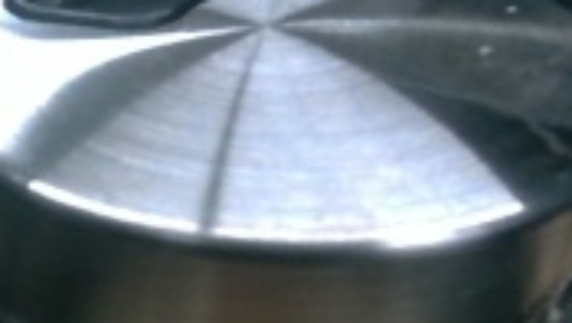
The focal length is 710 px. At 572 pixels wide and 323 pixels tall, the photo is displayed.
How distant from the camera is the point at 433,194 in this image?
0.055m

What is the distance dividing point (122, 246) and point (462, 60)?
0.038m

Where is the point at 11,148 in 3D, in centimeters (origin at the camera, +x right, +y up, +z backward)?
(-2.1, 0.1, -5.3)

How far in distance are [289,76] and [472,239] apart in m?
0.022

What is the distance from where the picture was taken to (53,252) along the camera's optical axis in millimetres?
51

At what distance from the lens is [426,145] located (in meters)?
0.059

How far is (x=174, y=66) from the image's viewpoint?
65mm

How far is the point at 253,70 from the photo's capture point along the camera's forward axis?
66 mm

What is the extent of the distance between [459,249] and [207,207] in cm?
1.8

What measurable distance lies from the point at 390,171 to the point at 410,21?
25 millimetres

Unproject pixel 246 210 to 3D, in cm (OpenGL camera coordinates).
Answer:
(-0.3, -0.4, -5.1)

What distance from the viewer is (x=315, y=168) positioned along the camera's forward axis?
56 millimetres

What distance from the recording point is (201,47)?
0.068 m

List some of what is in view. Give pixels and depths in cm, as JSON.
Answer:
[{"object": "brushed silver lid", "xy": [272, 112], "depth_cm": 6.1}]

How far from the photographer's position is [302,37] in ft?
0.234
